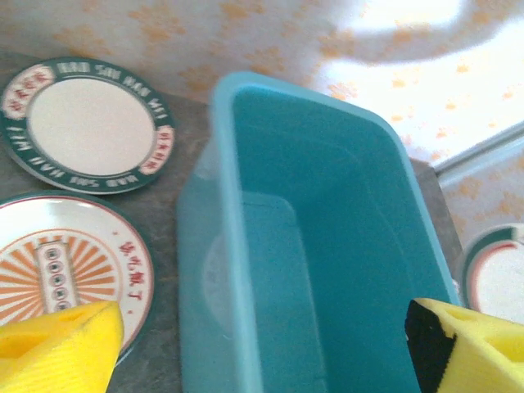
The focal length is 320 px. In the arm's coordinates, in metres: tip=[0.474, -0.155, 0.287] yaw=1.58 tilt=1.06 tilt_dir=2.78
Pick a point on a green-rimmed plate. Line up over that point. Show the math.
Green-rimmed plate: at (86, 126)
Where the gripper would land: (110, 355)
Error right in the image ≈ -0.075 m
Error up in the image ≈ 0.235 m
Image right, in the arm's axes = (cos(yaw), sin(yaw)) = (cos(1.58), sin(1.58)) = (-0.009, 1.000)
Image up, in the arm's axes = (-sin(yaw), cos(yaw)) = (-1.000, -0.009)
Move = error right * image right + error up * image up = -0.075 * (-0.009, 1.000) + 0.235 * (-1.000, -0.009) = (-0.234, -0.077) m
Target = tip + move = (0.474, -0.155) + (-0.234, -0.077) = (0.240, -0.232) m
Length of the move = sqrt((-0.234)^2 + (-0.077)^2) = 0.246 m
Lined up to begin with (within 0.02 m)? 0.246 >= 0.02, so no
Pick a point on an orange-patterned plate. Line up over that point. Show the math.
Orange-patterned plate: at (71, 253)
Where the gripper would land: (110, 355)
Error right in the image ≈ -0.053 m
Error up in the image ≈ 0.088 m
Image right, in the arm's axes = (cos(yaw), sin(yaw)) = (cos(1.58), sin(1.58)) = (-0.009, 1.000)
Image up, in the arm's axes = (-sin(yaw), cos(yaw)) = (-1.000, -0.009)
Move = error right * image right + error up * image up = -0.053 * (-0.009, 1.000) + 0.088 * (-1.000, -0.009) = (-0.088, -0.054) m
Target = tip + move = (0.474, -0.155) + (-0.088, -0.054) = (0.386, -0.209) m
Length of the move = sqrt((-0.088)^2 + (-0.054)^2) = 0.103 m
Lined up to begin with (within 0.02 m)? 0.103 >= 0.02, so no
